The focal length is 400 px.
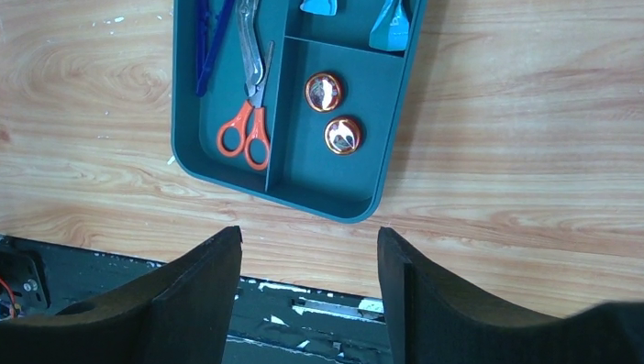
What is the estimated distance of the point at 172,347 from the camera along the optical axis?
0.082 m

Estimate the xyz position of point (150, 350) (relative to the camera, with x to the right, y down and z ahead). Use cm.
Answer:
(-3.1, 3.1, 7.1)

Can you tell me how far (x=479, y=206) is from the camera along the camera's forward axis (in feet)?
0.837

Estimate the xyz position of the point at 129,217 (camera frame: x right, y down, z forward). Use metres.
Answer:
(-0.178, 0.033, 0.365)

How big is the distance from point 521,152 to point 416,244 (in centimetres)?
9.2

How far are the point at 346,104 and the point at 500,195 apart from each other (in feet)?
0.376

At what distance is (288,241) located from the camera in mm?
314

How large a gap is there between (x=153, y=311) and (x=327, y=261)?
9.45 inches

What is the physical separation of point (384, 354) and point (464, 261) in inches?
4.21

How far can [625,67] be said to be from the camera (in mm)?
207

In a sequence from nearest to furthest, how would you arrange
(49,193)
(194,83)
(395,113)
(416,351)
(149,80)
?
1. (416,351)
2. (395,113)
3. (194,83)
4. (149,80)
5. (49,193)

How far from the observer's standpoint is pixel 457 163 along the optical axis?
0.252 meters

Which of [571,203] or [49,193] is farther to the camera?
[49,193]

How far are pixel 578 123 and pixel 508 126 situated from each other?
3.6 cm

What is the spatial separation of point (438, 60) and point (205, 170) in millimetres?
178

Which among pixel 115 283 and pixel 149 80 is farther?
pixel 115 283

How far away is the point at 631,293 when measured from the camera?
240mm

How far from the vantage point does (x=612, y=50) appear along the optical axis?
0.206 m

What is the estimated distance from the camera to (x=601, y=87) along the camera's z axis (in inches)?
8.38

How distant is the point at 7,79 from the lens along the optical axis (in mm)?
362

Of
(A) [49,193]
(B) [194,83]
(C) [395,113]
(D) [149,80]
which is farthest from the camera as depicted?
(A) [49,193]

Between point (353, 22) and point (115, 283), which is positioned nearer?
point (353, 22)

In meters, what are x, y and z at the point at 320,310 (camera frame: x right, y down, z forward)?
(-0.001, 0.106, 0.325)
